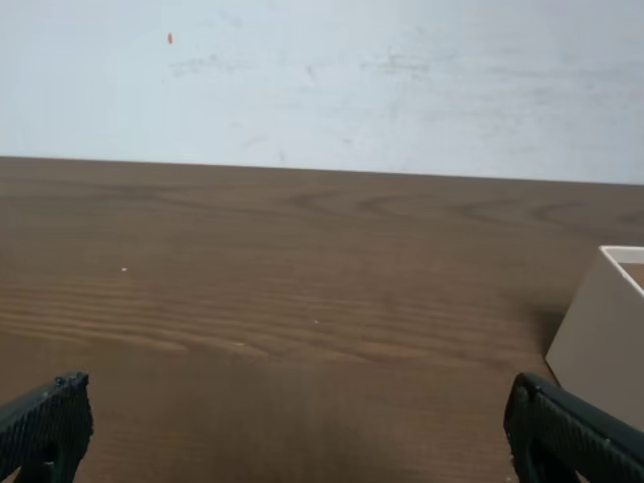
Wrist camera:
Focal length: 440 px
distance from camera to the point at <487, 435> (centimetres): 28.1
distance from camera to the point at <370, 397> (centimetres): 29.8
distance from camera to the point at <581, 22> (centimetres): 51.3
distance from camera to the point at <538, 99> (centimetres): 56.1
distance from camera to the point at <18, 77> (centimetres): 54.5
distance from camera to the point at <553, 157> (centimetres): 60.2
